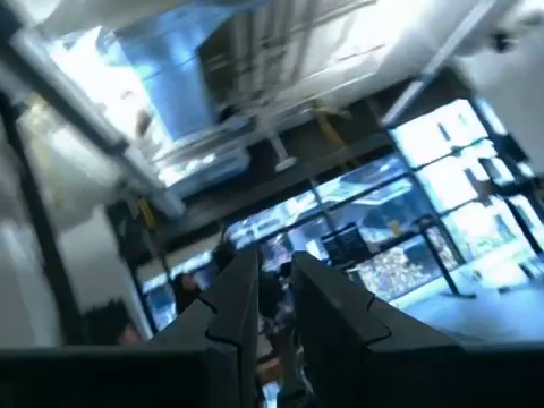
1. what is the distance from camera to the spot at pixel (146, 268) minus the distance to the spot at pixel (538, 226)
In m, please.
0.70
2. Report the point-to-point distance between the spot at pixel (116, 192) and the spot at pixel (99, 319). In m, please.
1.60
3. I want the one farther from the camera, the spot at pixel (6, 238) or the spot at pixel (116, 192).
spot at pixel (116, 192)
4. Compute the depth of the spot at pixel (445, 109) in camera coordinates. In m, please.
5.05
5. How far off is the spot at pixel (99, 319) from whoever took this picture? In m, please.
4.45
6. i need the depth for the spot at pixel (495, 81)
In m, please.
4.43
